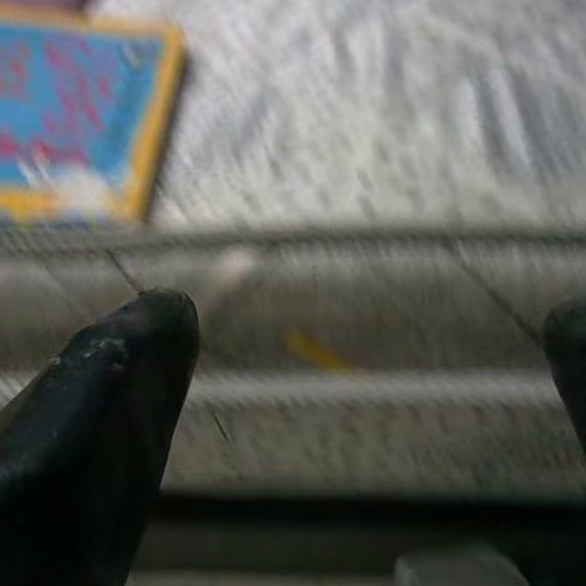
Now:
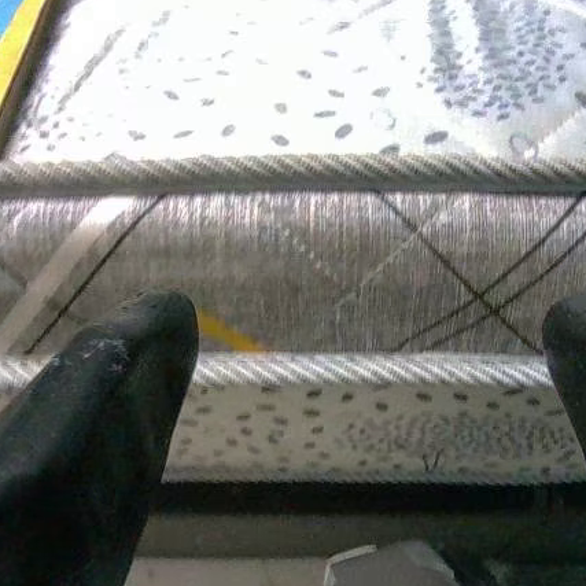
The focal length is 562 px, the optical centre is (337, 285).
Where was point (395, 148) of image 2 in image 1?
[458, 214]
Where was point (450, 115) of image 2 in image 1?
[500, 188]
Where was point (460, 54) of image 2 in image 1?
[506, 136]
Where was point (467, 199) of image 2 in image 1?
[517, 253]
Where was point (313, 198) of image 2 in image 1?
[395, 253]
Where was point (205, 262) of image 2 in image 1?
[309, 303]
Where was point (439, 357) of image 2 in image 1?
[495, 380]
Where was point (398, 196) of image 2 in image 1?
[462, 251]
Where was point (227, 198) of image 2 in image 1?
[328, 253]
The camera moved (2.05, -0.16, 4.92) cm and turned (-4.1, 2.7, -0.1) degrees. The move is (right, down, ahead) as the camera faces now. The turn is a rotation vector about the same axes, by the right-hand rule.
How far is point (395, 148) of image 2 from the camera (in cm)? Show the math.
Same point in image 1: (458, 214)
Lens distortion: small
Without the rotation = (458, 214) rotated by (4.1, -2.7, 0.1) degrees = (432, 174)
Parallax in x = 432 - 395 = 37 px
Pixels from centre = 432 - 337 = 95 px
Depth = (focal length * move right - pixels from centre * move ahead) / parallax = (562 * 2.05 - 95 * 4.92) / 37 = (1152.1 - 467.4) / 37 = 684.7 / 37 = 18.5 cm
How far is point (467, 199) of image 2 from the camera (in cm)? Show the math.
Same point in image 1: (517, 253)
Lens distortion: small
Without the rotation = (517, 253) rotated by (4.1, -2.7, 0.1) degrees = (489, 213)
Parallax in x = 489 - 467 = 22 px
Pixels from centre = 489 - 337 = 152 px
Depth = (focal length * move right - pixels from centre * move ahead) / parallax = (562 * 2.05 - 152 * 4.92) / 22 = (1152.1 - 747.84) / 22 = 404.26 / 22 = 18.4 cm
